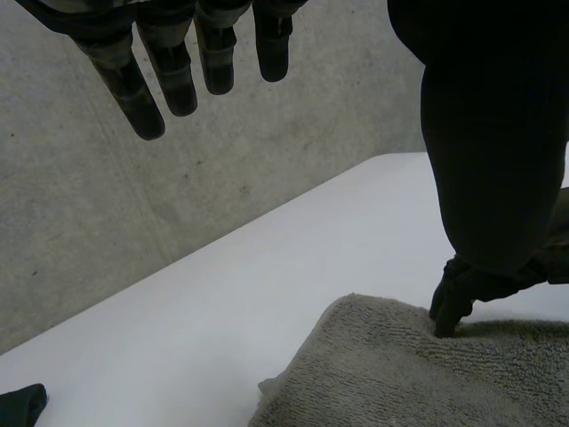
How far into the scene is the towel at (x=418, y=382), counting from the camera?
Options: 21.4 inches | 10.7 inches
10.7 inches
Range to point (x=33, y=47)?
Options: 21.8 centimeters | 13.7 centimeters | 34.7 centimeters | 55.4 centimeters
55.4 centimeters
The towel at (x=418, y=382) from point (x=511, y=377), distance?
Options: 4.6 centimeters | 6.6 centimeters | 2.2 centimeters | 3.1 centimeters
6.6 centimeters
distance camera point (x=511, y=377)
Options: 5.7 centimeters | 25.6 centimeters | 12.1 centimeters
25.6 centimeters
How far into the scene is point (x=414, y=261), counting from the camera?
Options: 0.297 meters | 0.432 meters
0.432 meters
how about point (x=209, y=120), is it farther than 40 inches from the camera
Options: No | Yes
No
